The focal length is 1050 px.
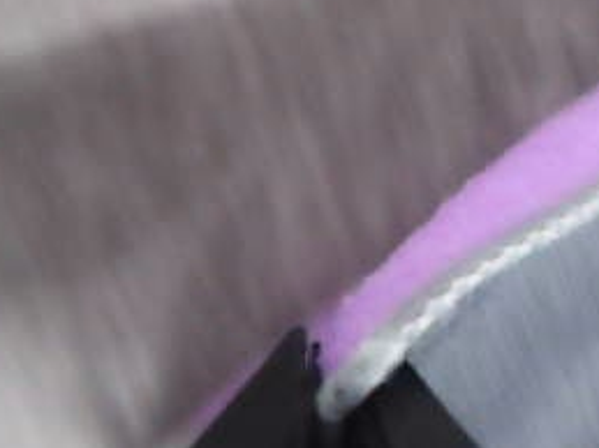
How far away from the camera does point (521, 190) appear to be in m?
0.19

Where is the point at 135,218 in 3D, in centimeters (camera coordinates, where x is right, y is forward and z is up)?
(-2.5, 16.3, 0.1)

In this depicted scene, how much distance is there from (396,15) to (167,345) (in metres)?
0.07

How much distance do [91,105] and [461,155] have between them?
0.256 ft

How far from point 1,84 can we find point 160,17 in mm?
28

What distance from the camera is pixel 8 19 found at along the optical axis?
14.9 centimetres

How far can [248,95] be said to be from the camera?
6.85 inches

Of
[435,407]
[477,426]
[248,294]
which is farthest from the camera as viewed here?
[477,426]

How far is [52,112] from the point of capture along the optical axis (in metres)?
0.15

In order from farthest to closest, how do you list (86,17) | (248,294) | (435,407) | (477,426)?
(477,426), (248,294), (86,17), (435,407)

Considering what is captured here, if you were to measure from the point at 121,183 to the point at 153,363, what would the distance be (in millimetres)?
29

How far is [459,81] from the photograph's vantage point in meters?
0.20

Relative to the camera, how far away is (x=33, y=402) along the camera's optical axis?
156 millimetres

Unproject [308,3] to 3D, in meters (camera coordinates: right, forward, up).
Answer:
(0.002, 0.180, 0.038)

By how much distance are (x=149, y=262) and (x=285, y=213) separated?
0.03 meters

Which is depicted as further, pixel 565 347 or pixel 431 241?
pixel 565 347

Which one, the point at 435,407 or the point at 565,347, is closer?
the point at 435,407

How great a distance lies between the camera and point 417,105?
7.72 inches

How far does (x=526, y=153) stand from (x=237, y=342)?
7.0 cm

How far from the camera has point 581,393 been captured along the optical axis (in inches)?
8.94

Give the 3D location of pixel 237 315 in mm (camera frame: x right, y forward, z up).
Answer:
(-10, 175, -15)

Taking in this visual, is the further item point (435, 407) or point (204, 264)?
point (204, 264)

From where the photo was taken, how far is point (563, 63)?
0.22 meters
